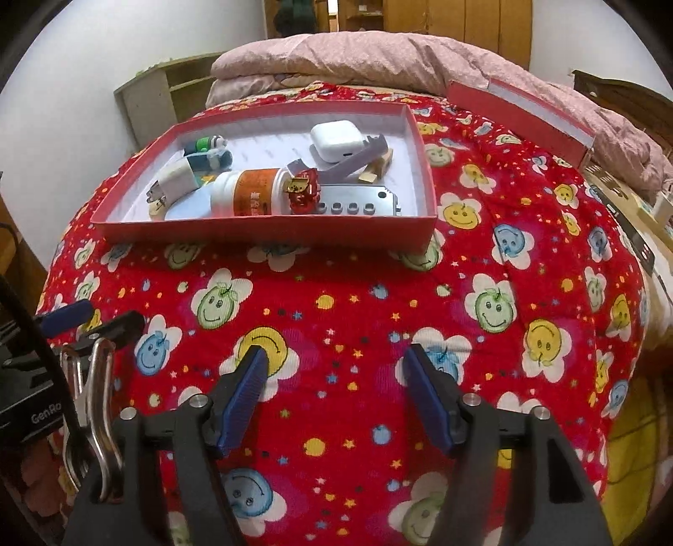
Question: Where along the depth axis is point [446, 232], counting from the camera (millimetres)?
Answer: Approx. 160 millimetres.

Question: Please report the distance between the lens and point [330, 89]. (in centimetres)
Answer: Approx. 42.3 centimetres.

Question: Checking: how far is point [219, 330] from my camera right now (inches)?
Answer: Approx. 5.1 inches.

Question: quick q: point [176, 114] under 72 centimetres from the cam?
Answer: No.

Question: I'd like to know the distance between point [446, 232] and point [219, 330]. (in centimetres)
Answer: Approx. 15.3 centimetres.

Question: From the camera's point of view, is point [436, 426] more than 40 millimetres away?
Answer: Yes.

